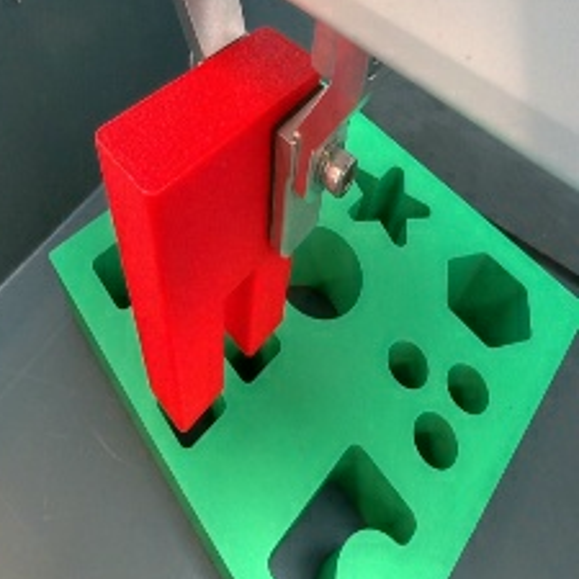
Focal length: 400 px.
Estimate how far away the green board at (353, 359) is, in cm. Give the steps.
Physical size ≈ 23.7 cm
Endpoints: (166, 465), (529, 260)
Size in the image = √((529 − 166)² + (465 − 260)²) = 417 px
Depth = focal length × physical size / size in the image = 400 × 23.7 / 417 = 22.7 cm
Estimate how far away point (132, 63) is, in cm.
32.7
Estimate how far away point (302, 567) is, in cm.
21.2
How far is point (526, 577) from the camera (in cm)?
21.6
